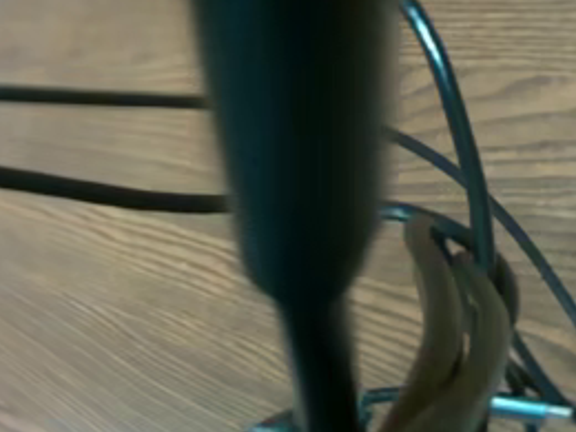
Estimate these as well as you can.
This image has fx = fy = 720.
**Could you check which is nearer to the camera, the surface at <118, 58> or the surface at <167, 211>?**
The surface at <167, 211>.

**What's the z-distance of the surface at <156, 311> from the camera?**
49.5cm.

**Farther one, the surface at <76, 34> or the surface at <266, 368>?**
The surface at <76, 34>.

**I'd like the distance from the camera to the surface at <138, 69>.**
58.6cm.

**What's the depth to the surface at <94, 158>?**
59.2cm.

